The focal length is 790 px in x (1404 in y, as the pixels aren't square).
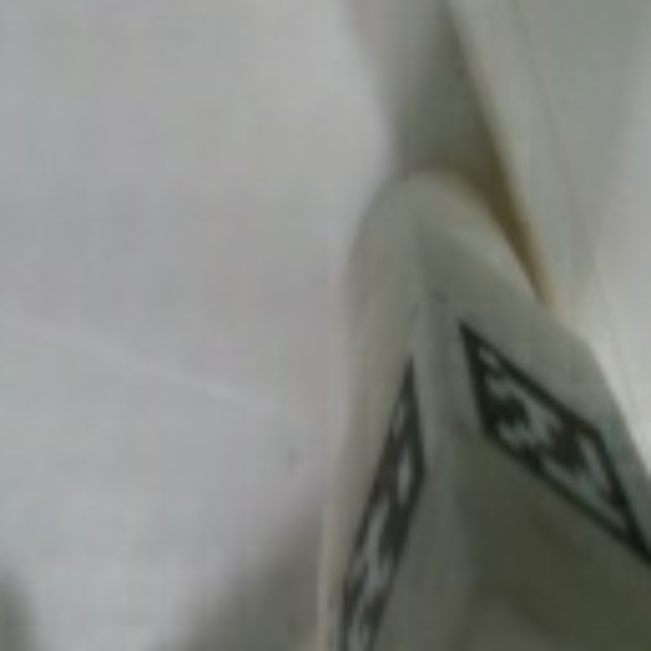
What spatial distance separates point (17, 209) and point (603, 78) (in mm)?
101

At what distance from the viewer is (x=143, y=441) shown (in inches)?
6.13

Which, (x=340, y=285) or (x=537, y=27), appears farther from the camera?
(x=340, y=285)

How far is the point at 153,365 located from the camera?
15.3cm

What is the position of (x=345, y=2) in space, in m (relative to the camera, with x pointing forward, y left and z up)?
(0.143, -0.004, 0.032)

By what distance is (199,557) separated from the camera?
0.160 m

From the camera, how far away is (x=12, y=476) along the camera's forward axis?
0.515 ft

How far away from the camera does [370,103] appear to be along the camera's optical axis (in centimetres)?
14.6

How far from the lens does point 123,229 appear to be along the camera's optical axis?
0.489 feet

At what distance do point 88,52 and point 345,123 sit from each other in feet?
0.147

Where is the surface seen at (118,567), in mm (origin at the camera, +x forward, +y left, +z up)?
(160, 40, -26)

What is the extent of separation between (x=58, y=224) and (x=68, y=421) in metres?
0.021

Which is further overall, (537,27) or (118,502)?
(118,502)

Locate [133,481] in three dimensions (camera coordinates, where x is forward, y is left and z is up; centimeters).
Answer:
(15.7, 3.6, -1.7)

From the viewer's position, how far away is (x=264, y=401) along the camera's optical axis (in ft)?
0.508

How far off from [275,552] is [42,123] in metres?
0.061

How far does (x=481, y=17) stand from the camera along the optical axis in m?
0.119

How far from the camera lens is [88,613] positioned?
0.162m

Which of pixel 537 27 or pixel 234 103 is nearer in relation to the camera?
pixel 537 27

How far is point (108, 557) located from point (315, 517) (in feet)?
0.130
